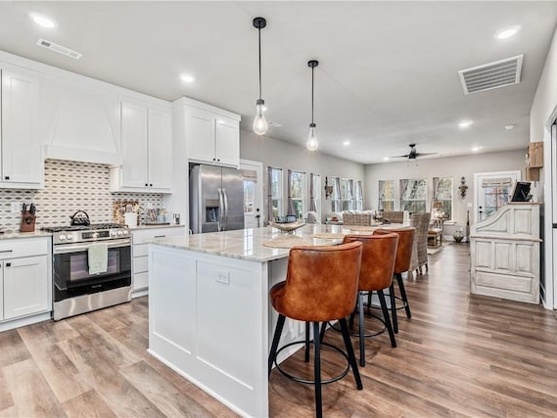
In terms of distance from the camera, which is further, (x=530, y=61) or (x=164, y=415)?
(x=530, y=61)

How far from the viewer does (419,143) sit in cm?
746

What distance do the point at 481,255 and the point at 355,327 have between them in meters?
2.21

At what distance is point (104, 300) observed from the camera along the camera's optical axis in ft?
11.5

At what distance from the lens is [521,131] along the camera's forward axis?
631cm

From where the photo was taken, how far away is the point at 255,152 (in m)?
6.42

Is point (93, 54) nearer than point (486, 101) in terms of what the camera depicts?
Yes

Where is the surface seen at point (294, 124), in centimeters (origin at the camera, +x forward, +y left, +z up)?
(573, -30, 161)

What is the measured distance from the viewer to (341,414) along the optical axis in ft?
5.65

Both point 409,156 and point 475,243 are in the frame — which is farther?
point 409,156

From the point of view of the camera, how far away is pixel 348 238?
2351mm

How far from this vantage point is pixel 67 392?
77.0 inches

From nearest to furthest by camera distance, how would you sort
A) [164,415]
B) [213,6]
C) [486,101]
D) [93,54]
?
[164,415] → [213,6] → [93,54] → [486,101]

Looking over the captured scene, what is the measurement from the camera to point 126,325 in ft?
9.91

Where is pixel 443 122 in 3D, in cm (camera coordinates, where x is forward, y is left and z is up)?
(562, -311, 162)

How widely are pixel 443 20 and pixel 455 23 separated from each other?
5.6 inches

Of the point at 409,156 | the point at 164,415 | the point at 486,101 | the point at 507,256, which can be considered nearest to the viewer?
the point at 164,415

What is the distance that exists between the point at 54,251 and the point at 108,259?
535 millimetres

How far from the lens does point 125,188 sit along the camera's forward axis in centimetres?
401

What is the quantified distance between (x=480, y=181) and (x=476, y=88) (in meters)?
6.19

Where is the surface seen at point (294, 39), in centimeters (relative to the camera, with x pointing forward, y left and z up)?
(277, -15, 157)

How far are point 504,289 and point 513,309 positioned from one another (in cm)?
45

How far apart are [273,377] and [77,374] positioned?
1400mm
